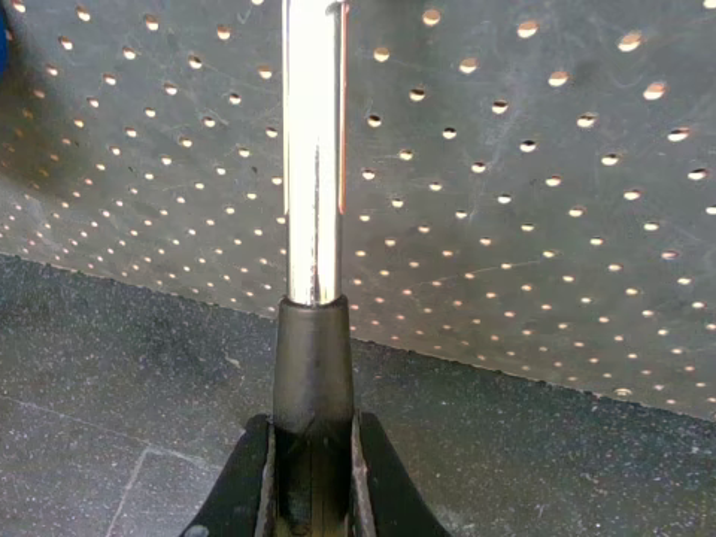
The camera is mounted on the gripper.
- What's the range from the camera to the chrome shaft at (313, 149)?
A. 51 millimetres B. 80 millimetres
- B
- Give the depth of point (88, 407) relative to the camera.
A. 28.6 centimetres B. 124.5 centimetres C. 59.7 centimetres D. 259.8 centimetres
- A
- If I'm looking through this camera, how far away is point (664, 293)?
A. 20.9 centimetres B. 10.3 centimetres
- A
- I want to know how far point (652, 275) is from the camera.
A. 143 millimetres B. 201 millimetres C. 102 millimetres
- B
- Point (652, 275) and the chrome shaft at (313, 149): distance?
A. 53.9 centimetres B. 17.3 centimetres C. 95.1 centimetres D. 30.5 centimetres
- B
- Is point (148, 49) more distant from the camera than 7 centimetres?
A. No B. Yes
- B
